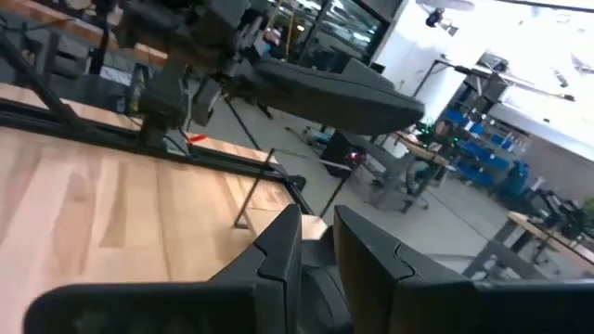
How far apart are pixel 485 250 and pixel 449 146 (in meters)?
1.313

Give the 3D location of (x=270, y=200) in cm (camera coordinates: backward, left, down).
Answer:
(-75.0, 6.2, 9.0)

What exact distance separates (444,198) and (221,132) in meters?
3.983

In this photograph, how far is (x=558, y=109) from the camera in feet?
15.265

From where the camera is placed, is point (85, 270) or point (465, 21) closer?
point (85, 270)

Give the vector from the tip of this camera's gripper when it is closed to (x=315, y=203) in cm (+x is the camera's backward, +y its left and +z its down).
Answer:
(-278.1, -17.7, 35.5)

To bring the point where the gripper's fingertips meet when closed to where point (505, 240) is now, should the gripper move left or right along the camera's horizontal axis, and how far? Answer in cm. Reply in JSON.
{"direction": "right", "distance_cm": 185.5}

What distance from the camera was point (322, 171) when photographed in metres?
3.725

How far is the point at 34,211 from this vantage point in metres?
0.414

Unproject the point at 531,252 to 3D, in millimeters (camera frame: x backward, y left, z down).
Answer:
(-2593, -2048, 768)

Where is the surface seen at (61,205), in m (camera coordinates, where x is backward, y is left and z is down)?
(-0.443, 0.346, 0.061)

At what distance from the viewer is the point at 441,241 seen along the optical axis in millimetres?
3517

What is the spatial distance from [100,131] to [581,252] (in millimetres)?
3067

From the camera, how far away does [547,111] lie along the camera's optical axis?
476.3 centimetres

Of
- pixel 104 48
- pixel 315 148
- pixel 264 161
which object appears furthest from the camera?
pixel 315 148

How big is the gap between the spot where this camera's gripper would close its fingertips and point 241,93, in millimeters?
318

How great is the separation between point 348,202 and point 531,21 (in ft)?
12.274

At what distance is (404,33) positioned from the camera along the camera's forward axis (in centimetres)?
508.3

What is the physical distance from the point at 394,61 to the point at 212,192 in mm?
5233

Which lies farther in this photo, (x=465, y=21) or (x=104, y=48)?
(x=465, y=21)

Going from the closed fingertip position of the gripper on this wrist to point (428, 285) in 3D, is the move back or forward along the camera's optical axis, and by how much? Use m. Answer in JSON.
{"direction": "back", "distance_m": 0.056}

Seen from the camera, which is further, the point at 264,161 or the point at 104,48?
the point at 104,48

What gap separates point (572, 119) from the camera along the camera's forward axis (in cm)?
453.9

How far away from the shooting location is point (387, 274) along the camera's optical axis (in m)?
0.061

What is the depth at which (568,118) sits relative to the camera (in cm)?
457.2

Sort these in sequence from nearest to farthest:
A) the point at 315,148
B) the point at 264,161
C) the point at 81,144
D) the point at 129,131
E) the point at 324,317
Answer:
the point at 324,317 → the point at 81,144 → the point at 129,131 → the point at 264,161 → the point at 315,148

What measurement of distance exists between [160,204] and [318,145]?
12.816ft
